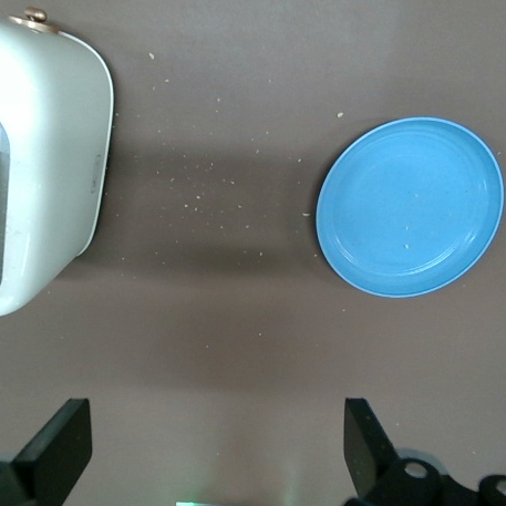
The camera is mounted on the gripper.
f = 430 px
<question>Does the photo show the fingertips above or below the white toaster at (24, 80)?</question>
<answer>below</answer>
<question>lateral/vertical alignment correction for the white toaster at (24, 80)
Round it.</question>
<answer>13 centimetres to the left, 16 centimetres up</answer>
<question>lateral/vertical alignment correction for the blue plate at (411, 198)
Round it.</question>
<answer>19 centimetres to the right, 9 centimetres up</answer>
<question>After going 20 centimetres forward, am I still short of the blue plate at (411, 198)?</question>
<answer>yes</answer>
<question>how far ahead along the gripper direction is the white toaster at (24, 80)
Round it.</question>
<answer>about 13 centimetres</answer>
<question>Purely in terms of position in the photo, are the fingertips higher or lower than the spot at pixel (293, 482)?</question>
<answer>higher</answer>
